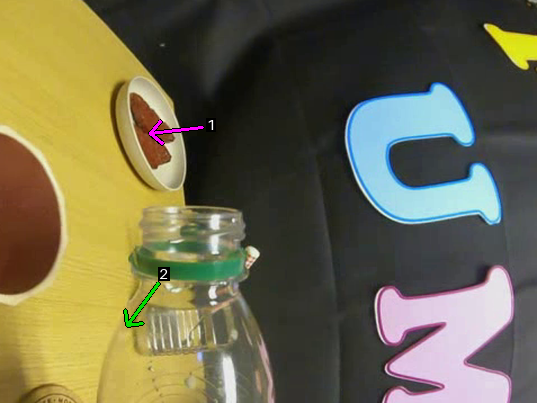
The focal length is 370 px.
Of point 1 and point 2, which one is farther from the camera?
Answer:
Point 1, by depth.
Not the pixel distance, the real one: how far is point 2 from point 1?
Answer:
I get 50.2 cm.
